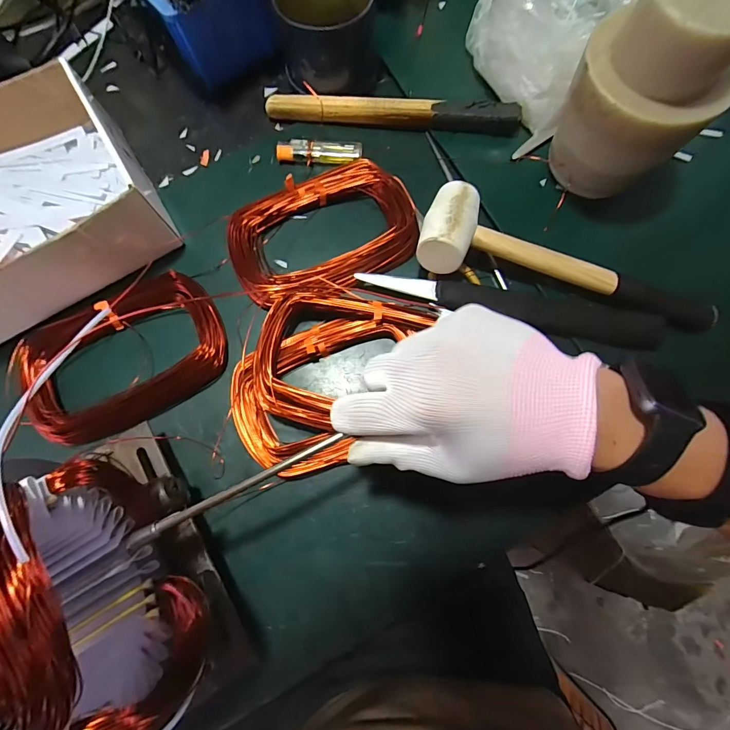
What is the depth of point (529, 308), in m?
0.333
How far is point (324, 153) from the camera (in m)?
0.390
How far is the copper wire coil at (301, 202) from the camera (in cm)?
36.8
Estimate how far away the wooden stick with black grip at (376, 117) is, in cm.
39.7
